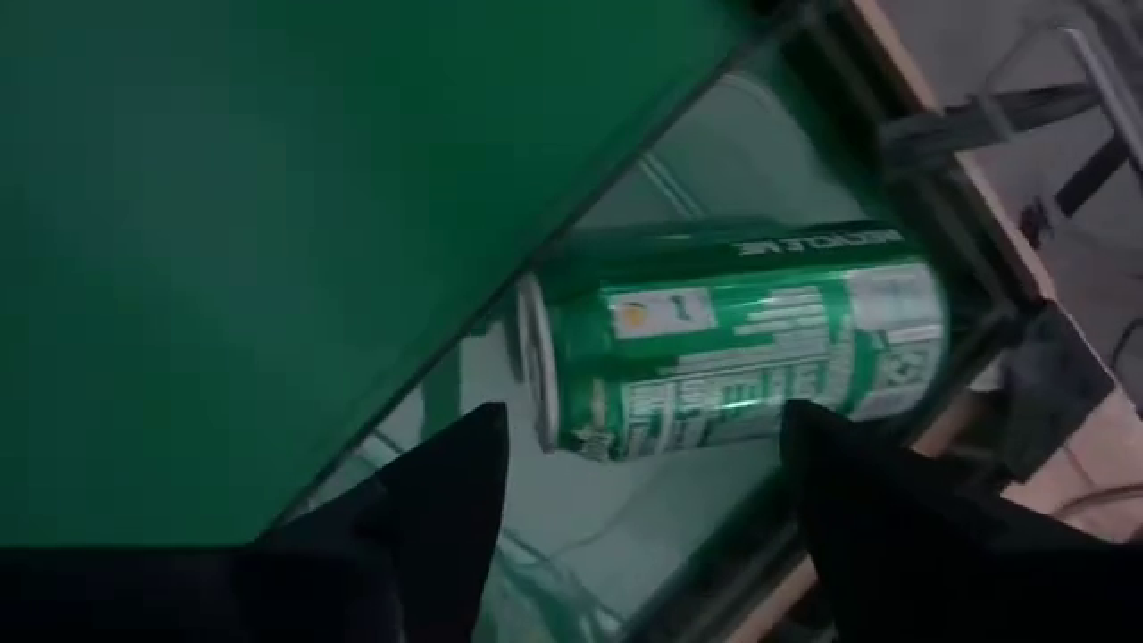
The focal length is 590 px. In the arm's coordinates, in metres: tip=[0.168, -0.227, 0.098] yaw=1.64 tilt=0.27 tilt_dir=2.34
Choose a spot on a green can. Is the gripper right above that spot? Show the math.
Green can: pixel (733, 363)
Spot straight below the gripper: (592, 379)
Offset right in the picture ≈ 0.036 m
Offset up in the picture ≈ 0.002 m
Picture right, in the arm's axes = (cos(yaw), sin(yaw)) = (cos(1.64), sin(1.64)) = (-0.069, 0.998)
Picture up, in the arm's axes = (-sin(yaw), cos(yaw)) = (-0.998, -0.069)
Move = offset right × picture right + offset up × picture up = 0.036 × (-0.069, 0.998) + 0.002 × (-0.998, -0.069) = (-0.004, 0.036) m
New position = tip + move = (0.168, -0.227) + (-0.004, 0.036) = (0.164, -0.191) m
Distance to move = √((-0.004)² + 0.036²) = 0.036 m
Lined up (within 0.02 m)? 0.036 ≥ 0.02, so no
